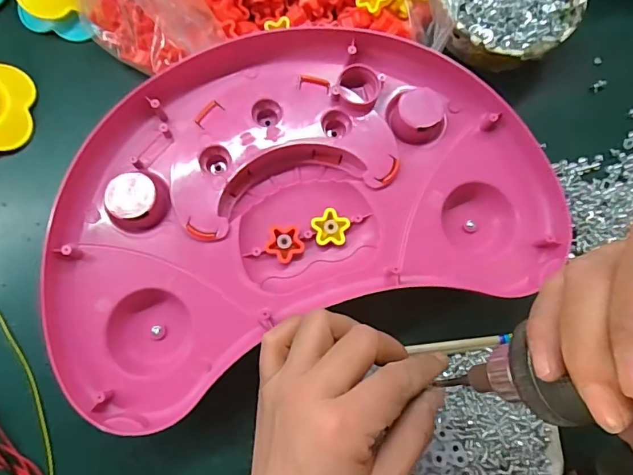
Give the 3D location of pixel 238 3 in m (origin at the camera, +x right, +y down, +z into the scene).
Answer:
(-0.060, -0.180, 0.350)

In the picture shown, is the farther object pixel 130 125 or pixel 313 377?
pixel 130 125

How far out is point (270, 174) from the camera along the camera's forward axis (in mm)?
340

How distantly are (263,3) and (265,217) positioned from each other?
0.18m

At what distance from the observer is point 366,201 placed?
12.76 inches

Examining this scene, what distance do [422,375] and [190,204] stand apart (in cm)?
18.4

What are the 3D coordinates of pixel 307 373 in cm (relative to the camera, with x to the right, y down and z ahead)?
(-0.5, 7.1, 23.8)

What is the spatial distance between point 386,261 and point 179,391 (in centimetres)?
15.9

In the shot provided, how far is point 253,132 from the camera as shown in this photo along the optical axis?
0.32 metres

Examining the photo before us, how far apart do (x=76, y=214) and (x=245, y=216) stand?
109 mm

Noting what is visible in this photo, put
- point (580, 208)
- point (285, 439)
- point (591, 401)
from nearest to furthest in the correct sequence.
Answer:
point (591, 401) < point (285, 439) < point (580, 208)

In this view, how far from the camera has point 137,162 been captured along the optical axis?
1.021 feet

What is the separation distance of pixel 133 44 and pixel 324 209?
0.618ft

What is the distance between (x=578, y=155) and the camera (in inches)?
14.56

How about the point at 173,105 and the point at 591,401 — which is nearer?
the point at 591,401

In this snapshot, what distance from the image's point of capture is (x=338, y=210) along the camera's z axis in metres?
0.33

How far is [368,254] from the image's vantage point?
31.6 centimetres

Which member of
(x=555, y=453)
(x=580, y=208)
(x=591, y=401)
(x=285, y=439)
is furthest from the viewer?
(x=580, y=208)

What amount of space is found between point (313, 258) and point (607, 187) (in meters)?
0.24

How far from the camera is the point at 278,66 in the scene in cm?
34.1

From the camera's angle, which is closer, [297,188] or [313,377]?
[313,377]

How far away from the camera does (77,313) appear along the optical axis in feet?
0.95

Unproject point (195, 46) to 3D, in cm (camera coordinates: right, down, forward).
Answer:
(-8.6, -13.6, 32.5)
